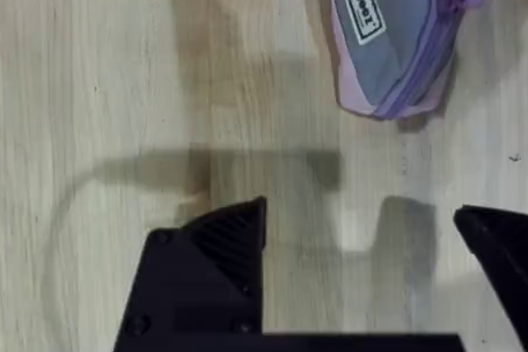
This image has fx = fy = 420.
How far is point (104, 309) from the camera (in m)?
0.29
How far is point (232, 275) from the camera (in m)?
0.14
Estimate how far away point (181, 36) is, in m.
0.29
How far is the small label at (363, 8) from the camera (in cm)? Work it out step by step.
Actual size ≈ 1.8 cm
Edge pixels: (349, 13), (376, 4)
Apparent size = √((376 − 349)² + (13 − 4)²) = 28 px
Distance = focal length × actual size ÷ apparent size = 420 × 1.8 ÷ 28 = 27.0 cm
